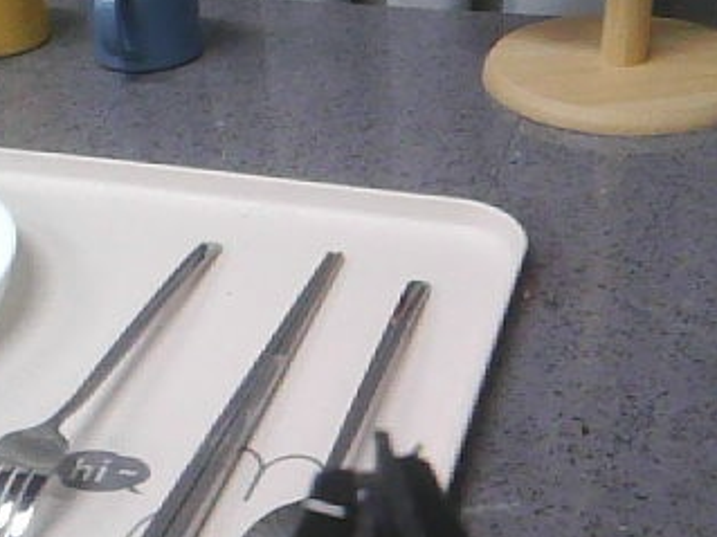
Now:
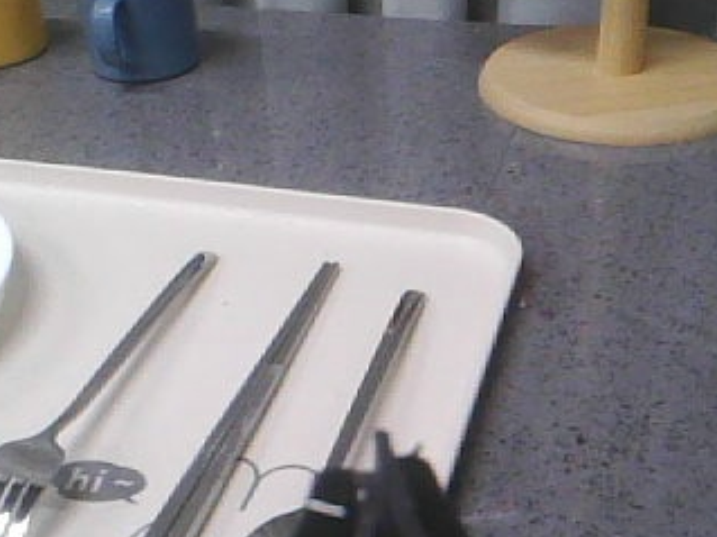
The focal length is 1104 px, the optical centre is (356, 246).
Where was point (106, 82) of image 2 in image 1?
[109, 71]
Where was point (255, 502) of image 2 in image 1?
[258, 492]
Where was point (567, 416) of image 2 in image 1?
[572, 407]
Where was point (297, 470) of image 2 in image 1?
[301, 460]
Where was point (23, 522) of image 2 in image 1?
[27, 512]
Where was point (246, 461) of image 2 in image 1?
[250, 451]
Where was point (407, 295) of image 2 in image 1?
[411, 286]
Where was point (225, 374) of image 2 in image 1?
[229, 364]
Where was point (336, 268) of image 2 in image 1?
[339, 258]
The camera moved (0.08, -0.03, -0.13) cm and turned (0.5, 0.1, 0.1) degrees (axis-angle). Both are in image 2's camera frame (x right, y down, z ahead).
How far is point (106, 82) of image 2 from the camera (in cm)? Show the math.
Same point in image 1: (109, 71)
Lens distortion: small
Corrected for the turn = (109, 71) rotated by (-0.5, -0.1, -0.1) degrees = (107, 81)
Disparity in x = 107 − 106 = 1 px, too small to triangulate
Depth ≈ 65.1 cm
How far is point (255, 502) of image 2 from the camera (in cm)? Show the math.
Same point in image 1: (258, 492)
Lens distortion: small
Corrected for the turn = (258, 492) rotated by (-0.5, -0.1, -0.1) degrees = (256, 502)
Disparity in x = 256 − 255 = 1 px, too small to triangulate
Depth ≈ 34.7 cm
